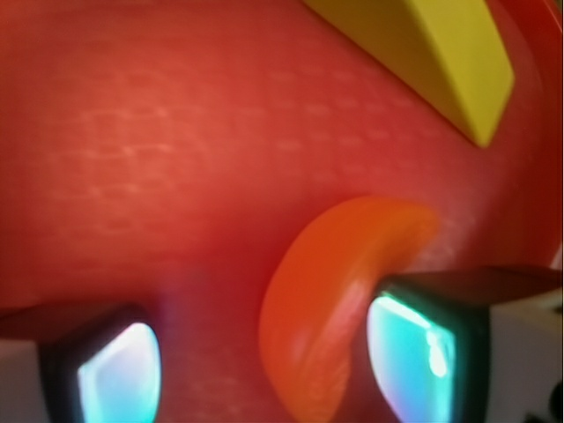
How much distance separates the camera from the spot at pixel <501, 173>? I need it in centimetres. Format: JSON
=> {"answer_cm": 8.2}
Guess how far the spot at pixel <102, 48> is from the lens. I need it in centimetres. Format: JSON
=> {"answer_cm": 5.9}
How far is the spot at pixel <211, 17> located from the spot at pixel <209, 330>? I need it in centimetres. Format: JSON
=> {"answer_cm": 7.3}
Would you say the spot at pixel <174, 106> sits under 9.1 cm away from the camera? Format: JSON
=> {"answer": true}
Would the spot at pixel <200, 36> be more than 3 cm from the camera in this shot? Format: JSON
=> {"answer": true}
